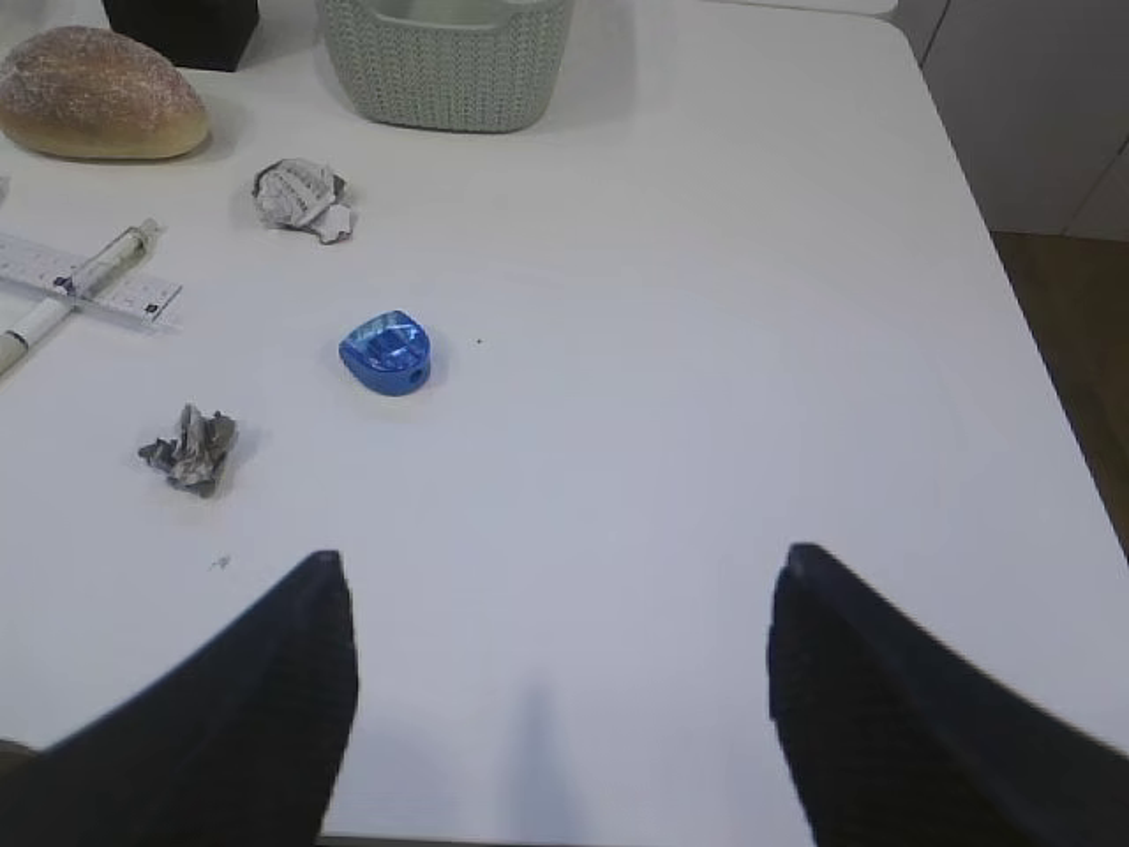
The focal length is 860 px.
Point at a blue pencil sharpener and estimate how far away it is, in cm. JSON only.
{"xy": [385, 352], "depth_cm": 40.6}
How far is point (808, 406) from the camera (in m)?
0.426
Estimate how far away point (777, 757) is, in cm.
32.2
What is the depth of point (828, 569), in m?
0.107
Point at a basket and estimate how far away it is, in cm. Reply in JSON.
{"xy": [464, 66], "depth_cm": 49.2}
